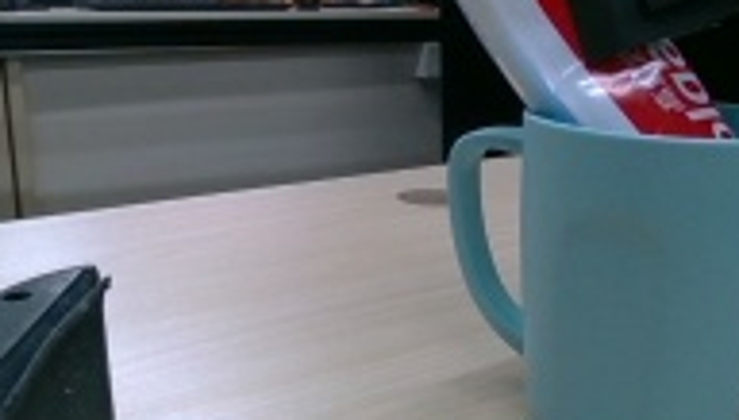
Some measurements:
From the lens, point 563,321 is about 244 mm away.
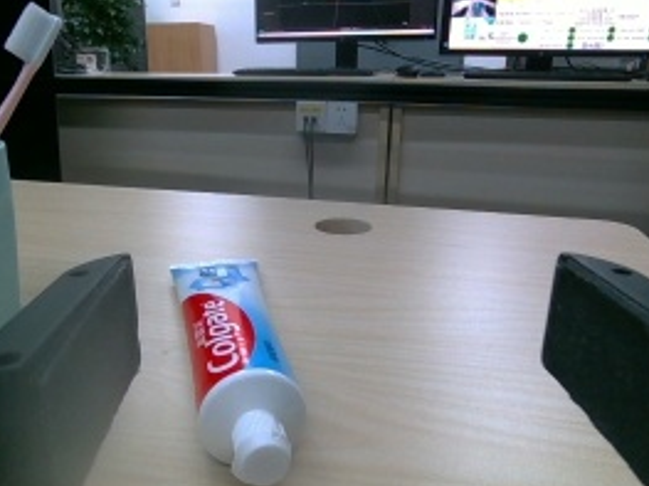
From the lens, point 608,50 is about 1566 mm away.
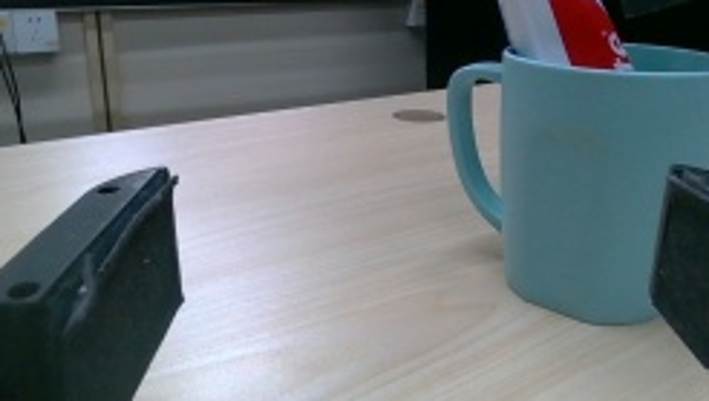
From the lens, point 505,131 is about 248 mm away.
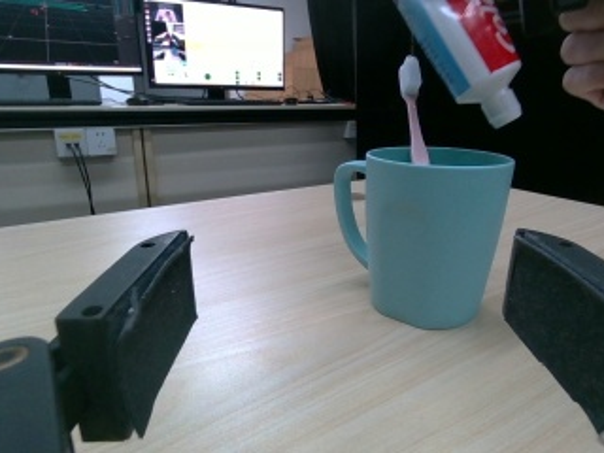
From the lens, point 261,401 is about 191 mm away.
